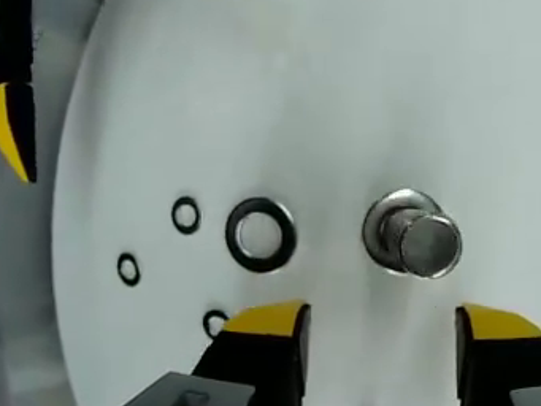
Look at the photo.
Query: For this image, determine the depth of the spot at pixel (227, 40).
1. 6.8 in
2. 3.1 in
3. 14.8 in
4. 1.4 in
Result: 1
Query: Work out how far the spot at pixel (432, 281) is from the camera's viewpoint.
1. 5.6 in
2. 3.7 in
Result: 1
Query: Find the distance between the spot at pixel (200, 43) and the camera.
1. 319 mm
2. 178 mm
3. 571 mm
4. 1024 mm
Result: 2
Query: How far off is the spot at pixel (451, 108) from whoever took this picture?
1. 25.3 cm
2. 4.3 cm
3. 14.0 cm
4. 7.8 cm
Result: 3
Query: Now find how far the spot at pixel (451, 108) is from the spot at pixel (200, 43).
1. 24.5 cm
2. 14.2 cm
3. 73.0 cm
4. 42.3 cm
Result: 2
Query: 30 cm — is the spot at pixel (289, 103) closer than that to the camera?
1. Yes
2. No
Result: 1
